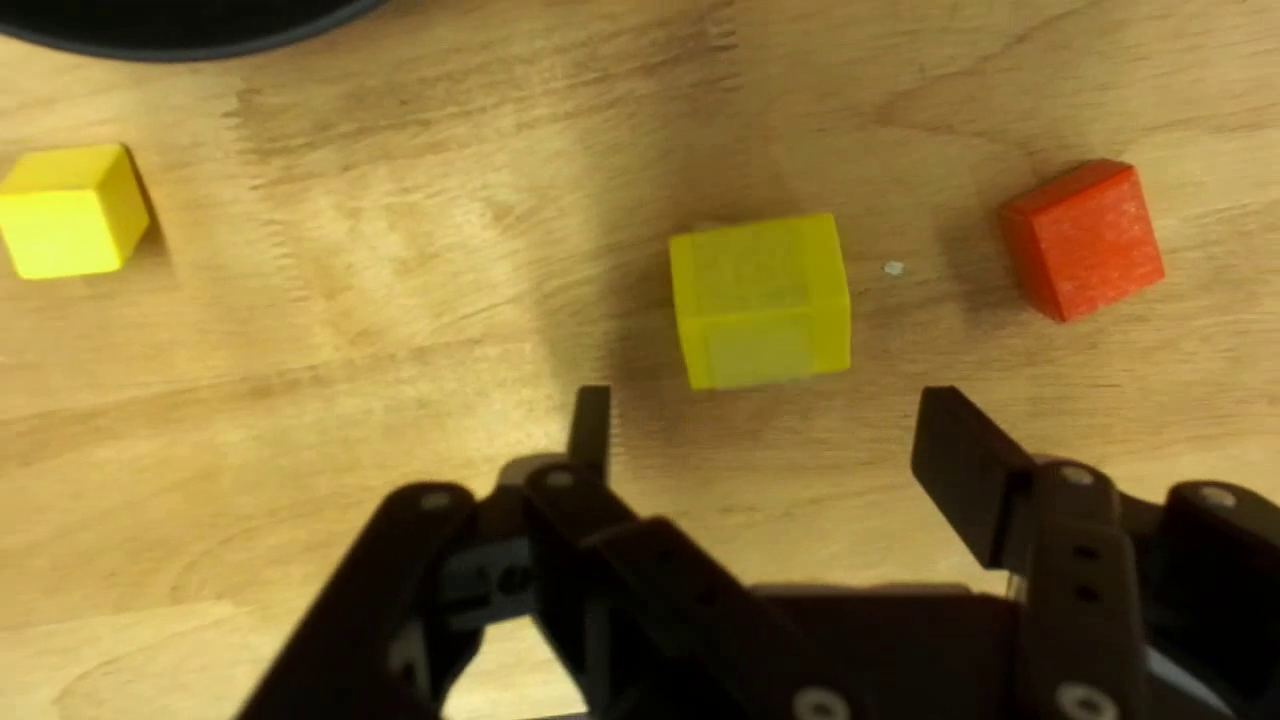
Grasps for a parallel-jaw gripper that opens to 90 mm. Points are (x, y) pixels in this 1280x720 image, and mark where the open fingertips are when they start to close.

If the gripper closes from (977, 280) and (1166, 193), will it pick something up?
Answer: Yes

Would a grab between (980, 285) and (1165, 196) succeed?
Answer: Yes

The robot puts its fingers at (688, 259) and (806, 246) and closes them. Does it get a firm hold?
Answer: No

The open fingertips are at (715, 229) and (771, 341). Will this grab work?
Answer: No

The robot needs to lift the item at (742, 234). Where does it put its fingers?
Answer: [[635, 304], [866, 266]]

